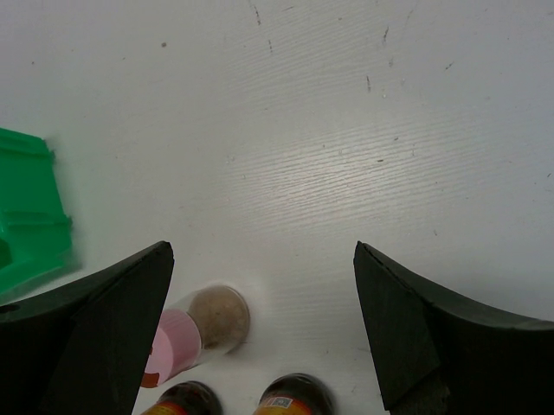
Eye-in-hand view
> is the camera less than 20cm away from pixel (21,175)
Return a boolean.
false
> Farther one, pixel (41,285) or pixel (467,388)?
pixel (41,285)
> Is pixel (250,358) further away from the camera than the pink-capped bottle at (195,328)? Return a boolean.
true
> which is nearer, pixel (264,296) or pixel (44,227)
pixel (264,296)
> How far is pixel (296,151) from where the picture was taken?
31.3cm
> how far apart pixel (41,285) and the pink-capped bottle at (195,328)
28.8cm
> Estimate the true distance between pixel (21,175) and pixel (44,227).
6.4cm
